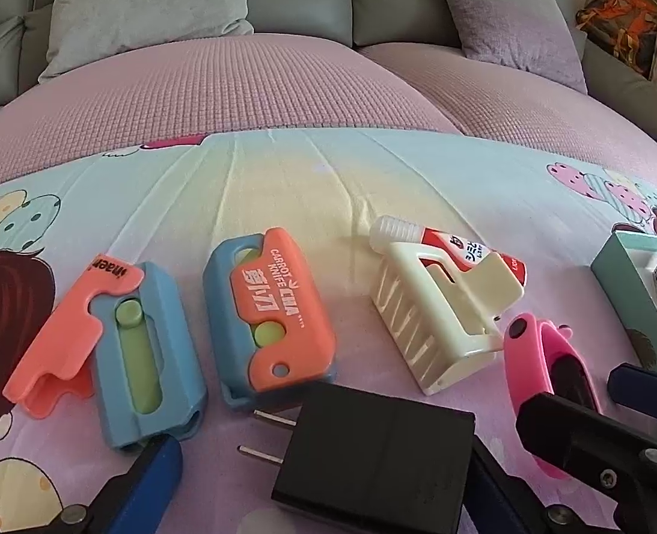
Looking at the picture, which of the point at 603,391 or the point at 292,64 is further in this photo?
the point at 292,64

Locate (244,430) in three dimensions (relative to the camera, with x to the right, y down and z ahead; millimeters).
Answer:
(-28, 53, 110)

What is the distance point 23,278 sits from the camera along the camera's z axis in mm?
141

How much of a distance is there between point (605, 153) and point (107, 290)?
23.45 inches

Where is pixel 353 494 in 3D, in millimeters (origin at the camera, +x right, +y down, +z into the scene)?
(7, 56, 80)

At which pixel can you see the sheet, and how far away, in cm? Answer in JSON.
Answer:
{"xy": [315, 183], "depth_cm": 20.7}

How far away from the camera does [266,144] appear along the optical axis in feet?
0.794

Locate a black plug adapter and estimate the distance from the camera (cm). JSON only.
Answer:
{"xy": [372, 469], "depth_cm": 8.4}

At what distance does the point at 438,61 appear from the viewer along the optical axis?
22.62 inches

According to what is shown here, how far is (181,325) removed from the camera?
0.121 meters

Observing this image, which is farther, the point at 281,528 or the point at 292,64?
the point at 292,64

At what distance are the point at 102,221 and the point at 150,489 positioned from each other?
0.150 metres

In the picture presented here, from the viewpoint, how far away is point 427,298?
0.394ft

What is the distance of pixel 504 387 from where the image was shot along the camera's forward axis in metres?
0.131

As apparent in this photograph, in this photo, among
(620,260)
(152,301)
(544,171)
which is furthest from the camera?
(544,171)

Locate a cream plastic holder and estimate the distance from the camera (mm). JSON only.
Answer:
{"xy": [441, 315], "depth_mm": 116}

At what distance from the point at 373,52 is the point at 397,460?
82.1 centimetres

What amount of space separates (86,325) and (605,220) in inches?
13.23

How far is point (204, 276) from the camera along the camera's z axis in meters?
0.141

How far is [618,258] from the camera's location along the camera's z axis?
0.541 ft
